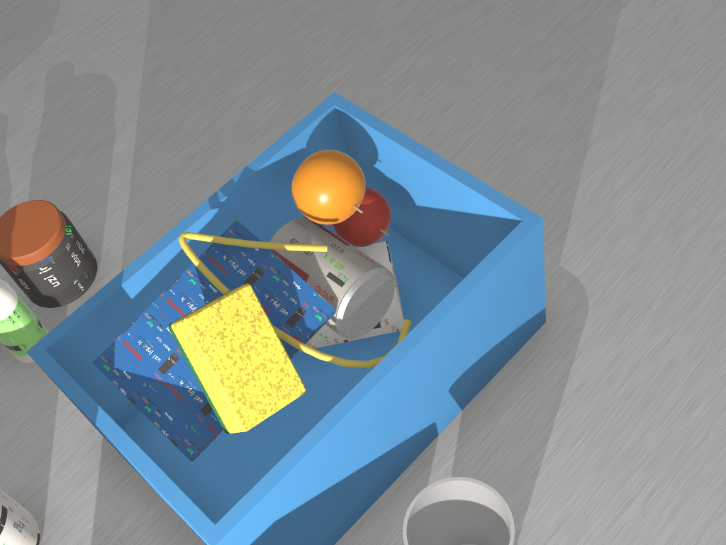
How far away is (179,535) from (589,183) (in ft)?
1.839

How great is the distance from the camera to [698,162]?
3.391 feet

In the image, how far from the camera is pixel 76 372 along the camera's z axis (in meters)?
0.870

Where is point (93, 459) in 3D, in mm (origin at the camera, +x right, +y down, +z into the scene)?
(-268, 186, 952)

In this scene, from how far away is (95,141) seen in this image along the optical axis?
1.211m

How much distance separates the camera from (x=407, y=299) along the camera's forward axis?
3.259ft

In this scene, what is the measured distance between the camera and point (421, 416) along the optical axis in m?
0.850

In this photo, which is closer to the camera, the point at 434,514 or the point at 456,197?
the point at 434,514

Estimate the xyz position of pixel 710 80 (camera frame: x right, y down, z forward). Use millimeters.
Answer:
(399, -220, 1096)

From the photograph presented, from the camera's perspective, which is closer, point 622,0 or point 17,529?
point 17,529

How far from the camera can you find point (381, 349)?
3.163 ft

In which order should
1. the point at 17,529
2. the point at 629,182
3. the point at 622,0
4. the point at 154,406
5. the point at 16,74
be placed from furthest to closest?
1. the point at 16,74
2. the point at 622,0
3. the point at 629,182
4. the point at 17,529
5. the point at 154,406

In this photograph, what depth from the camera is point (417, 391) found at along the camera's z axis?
0.815 meters

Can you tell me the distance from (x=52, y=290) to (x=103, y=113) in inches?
11.94

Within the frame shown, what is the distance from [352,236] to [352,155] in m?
0.103

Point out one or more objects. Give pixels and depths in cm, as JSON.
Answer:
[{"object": "jar", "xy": [45, 254], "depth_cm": 100.0}]

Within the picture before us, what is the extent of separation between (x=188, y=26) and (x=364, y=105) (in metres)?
0.309

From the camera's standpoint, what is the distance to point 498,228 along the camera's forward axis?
861 millimetres
